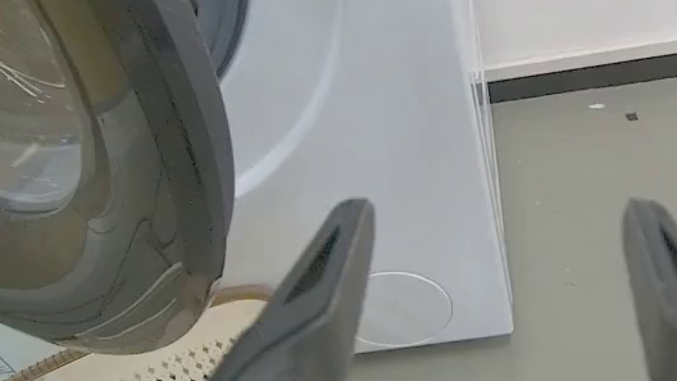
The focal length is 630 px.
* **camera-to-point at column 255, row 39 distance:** 485 mm
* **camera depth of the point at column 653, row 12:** 884 mm
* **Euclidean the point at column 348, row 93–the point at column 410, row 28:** 71 mm
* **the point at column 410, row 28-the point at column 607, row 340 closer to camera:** the point at column 410, row 28
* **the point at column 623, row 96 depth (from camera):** 947 mm
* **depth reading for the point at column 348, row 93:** 479 mm
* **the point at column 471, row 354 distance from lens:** 655 mm
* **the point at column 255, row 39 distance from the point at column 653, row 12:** 689 mm
